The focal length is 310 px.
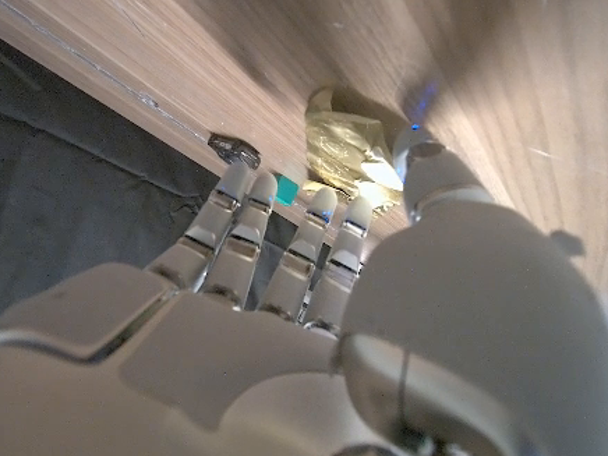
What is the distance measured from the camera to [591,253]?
0.17 metres

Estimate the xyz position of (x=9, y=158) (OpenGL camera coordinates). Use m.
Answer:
(-0.495, 0.107, -0.517)

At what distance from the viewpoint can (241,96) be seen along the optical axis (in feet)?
0.70

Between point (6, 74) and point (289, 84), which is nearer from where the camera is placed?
point (289, 84)

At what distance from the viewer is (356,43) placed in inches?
4.55

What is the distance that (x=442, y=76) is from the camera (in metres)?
0.11

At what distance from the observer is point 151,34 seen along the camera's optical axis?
19.4 centimetres

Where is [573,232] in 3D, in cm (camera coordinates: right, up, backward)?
(13.8, -0.2, -16.1)

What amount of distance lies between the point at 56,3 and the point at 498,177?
12.17 inches

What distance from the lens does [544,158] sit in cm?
12.1

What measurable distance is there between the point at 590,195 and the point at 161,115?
427mm

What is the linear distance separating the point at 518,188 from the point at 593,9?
9.2 cm

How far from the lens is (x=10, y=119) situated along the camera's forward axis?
510 mm

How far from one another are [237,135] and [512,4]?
26.6cm

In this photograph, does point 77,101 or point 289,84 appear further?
point 77,101

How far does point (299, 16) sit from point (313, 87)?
0.04 meters

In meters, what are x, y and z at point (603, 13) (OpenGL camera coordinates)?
(0.065, 0.043, -0.070)

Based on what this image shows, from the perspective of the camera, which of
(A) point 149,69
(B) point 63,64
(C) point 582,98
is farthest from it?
(B) point 63,64

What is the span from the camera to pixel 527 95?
9.9 cm

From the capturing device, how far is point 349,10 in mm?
103

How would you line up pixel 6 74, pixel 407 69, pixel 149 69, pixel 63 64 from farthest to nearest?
pixel 6 74 > pixel 63 64 > pixel 149 69 > pixel 407 69

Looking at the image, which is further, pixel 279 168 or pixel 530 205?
pixel 279 168

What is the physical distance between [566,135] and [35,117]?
70.3 centimetres
